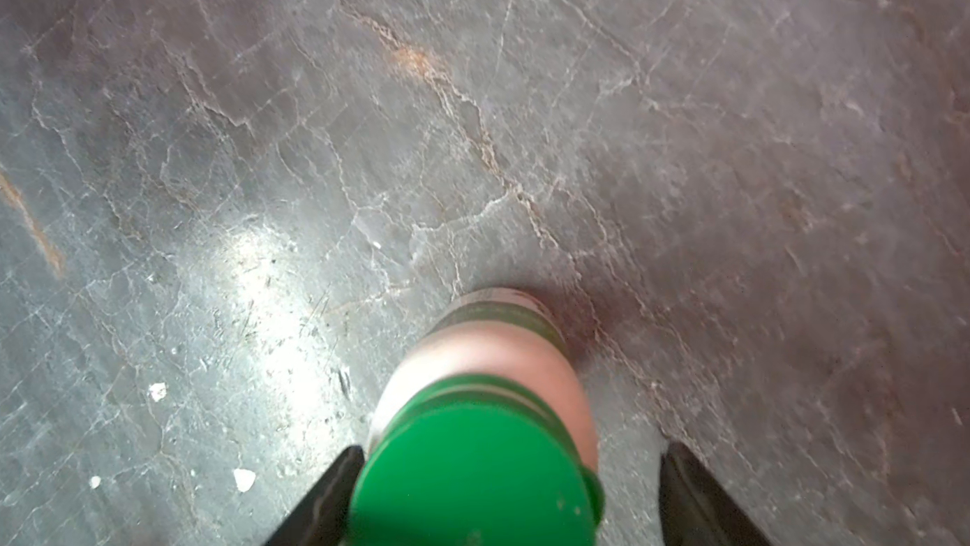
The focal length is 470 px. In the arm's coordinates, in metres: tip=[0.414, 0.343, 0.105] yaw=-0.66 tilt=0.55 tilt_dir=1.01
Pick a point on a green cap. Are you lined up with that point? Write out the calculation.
Green cap: pixel (474, 501)
Going straight down, the gripper lands at: (501, 478)
Gap right in the image ≈ -0.003 m
Gap up in the image ≈ 0.007 m (measured in the arm's xy plane; from this camera angle, the point appears below the landing spot)
Image right, in the arm's axes = (cos(yaw), sin(yaw)) = (cos(-0.66), sin(-0.66)) = (0.790, -0.613)
Image up, in the arm's axes = (-sin(yaw), cos(yaw)) = (0.613, 0.790)
Move = gap right × image right + gap up × image up = -0.003 × (0.790, -0.613) + 0.007 × (0.613, 0.790) = (0.002, 0.007) m
New position = tip + move = (0.414, 0.343) + (0.002, 0.007) = (0.416, 0.350) m
Length of the move = √(0.002² + 0.007²) = 0.007 m
Lined up (within 0.02 m)? 0.007 < 0.02, so yes
